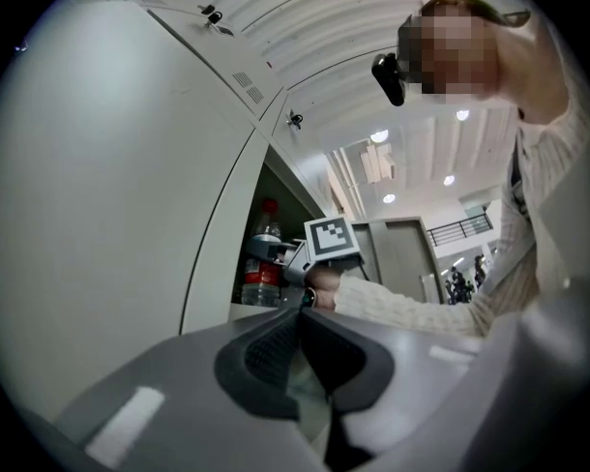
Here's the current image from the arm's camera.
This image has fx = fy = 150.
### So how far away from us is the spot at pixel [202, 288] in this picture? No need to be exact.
Roughly 3 inches.

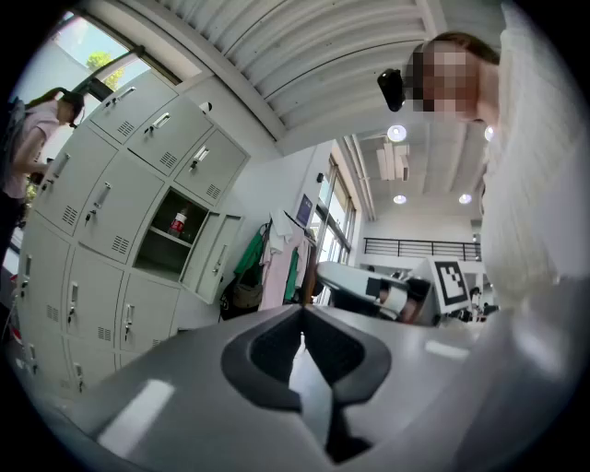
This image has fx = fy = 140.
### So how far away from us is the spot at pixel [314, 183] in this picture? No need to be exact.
Roughly 96 inches.

